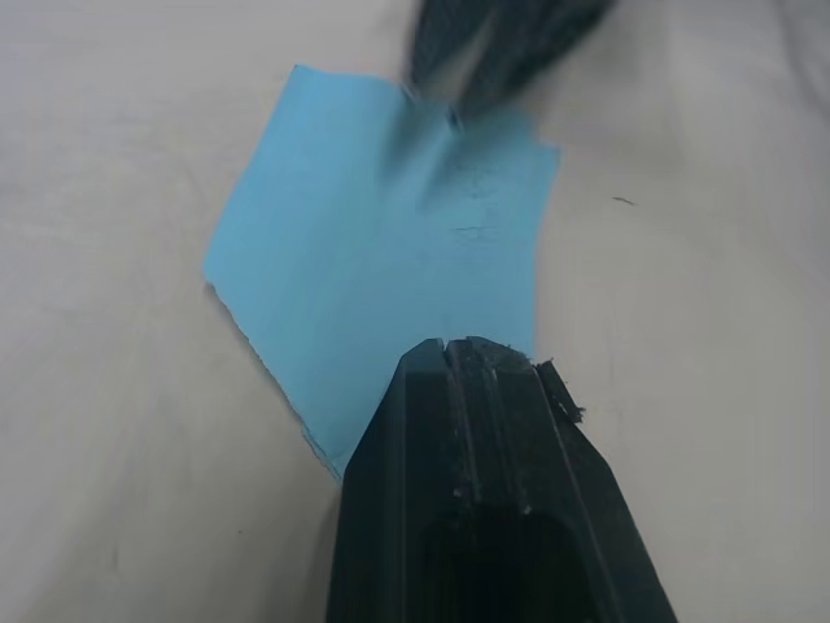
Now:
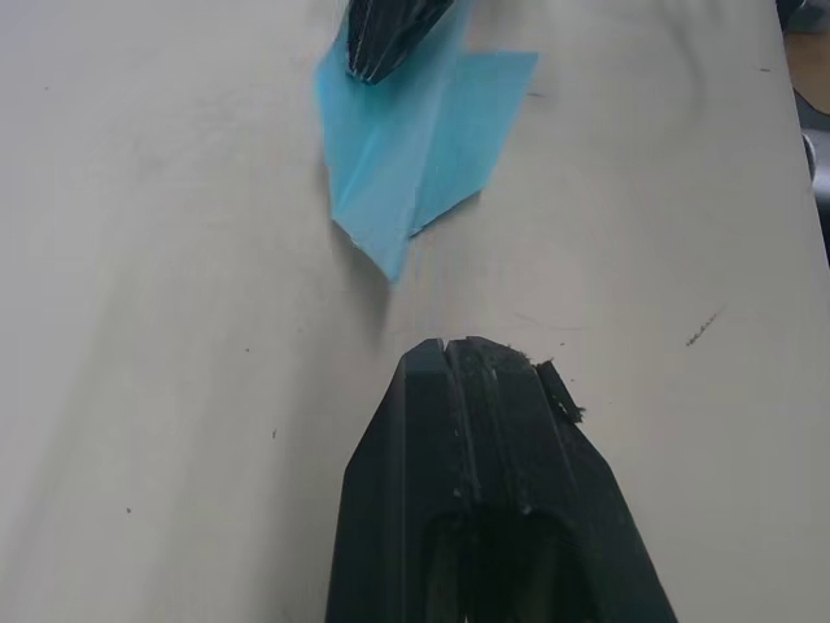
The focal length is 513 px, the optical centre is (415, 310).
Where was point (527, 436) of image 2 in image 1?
on the gripper
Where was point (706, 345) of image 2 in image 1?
[809, 538]
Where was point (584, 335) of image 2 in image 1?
hidden
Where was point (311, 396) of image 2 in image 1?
[103, 509]
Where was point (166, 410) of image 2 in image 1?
out of view
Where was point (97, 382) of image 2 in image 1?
out of view
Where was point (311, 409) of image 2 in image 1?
[93, 535]
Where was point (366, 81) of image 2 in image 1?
moved
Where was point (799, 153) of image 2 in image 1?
out of view
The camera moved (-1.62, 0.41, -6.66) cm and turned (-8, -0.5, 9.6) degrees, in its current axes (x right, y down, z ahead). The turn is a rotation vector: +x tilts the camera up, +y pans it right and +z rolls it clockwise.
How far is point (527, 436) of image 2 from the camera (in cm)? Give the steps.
Same point in image 1: it moves with the camera, so can't triangulate
Depth ≈ 6.3 cm
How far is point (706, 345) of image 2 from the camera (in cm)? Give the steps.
Same point in image 1: (809, 538)
Lens distortion: small
With the camera's turn undone = (809, 538) rotated by (8, 0.5, -9.6) degrees = (825, 393)
Parallax in x = 825 − 706 = 119 px
Pixels from centre = 825 − 415 = 410 px
Depth = (focal length × move right − pixels from centre × move ahead) ÷ parallax = (513 × (-1.62) − 410 × (-6.66)) ÷ 119 = (-831.06 − (-2730.6)) ÷ 119 = 1899.54 ÷ 119 = 16.0 cm
